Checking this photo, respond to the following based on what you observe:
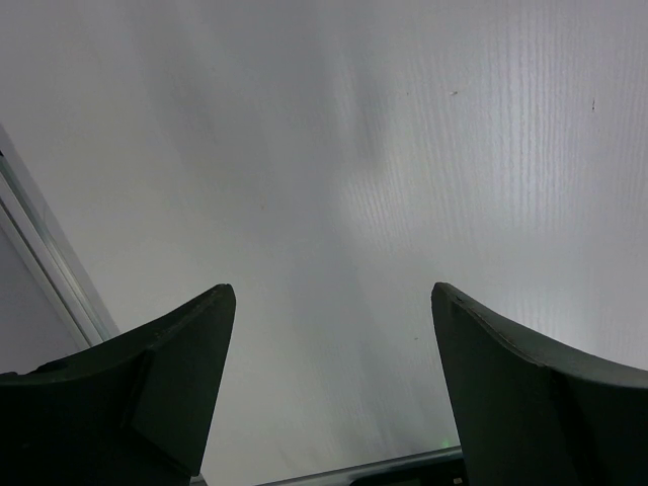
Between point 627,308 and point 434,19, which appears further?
point 627,308

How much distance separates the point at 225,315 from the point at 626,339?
1.073 ft

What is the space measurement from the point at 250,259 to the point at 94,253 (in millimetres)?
107

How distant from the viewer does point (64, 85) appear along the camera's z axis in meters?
0.225

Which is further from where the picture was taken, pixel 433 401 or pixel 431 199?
pixel 433 401

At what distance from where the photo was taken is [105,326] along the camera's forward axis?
0.302 metres

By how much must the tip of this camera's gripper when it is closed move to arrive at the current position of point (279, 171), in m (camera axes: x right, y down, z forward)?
(-0.032, -0.064, 0.100)

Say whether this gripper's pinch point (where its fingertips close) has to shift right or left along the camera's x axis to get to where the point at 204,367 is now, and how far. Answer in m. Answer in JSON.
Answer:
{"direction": "left", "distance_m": 0.038}

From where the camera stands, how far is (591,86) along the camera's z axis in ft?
0.761

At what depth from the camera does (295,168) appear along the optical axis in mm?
248

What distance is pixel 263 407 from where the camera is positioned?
13.02 inches

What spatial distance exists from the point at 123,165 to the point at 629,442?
26.7cm

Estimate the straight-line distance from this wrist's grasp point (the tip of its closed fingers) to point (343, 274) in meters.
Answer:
0.132

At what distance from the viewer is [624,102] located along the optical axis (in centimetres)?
23.6

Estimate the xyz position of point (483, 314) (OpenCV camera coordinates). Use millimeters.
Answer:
(42, 19, 108)

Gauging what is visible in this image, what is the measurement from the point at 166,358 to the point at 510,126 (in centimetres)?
23.3

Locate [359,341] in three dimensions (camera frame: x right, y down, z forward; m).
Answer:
(0.024, 0.076, 0.305)

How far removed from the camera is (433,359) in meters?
0.315

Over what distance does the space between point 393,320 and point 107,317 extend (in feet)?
0.704

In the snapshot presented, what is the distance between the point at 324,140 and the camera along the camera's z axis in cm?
24.2

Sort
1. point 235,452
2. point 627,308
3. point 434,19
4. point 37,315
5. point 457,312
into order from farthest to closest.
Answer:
point 235,452
point 37,315
point 627,308
point 434,19
point 457,312

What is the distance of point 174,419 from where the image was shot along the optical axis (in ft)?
0.309

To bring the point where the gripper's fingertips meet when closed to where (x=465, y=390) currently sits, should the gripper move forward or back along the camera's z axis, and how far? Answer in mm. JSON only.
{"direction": "back", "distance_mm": 39}

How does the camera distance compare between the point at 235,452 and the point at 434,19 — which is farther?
the point at 235,452

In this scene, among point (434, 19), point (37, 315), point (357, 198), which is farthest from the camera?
point (37, 315)

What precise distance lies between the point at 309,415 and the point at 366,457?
0.241 ft

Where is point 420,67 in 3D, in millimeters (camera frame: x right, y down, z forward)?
(53, -101, 226)
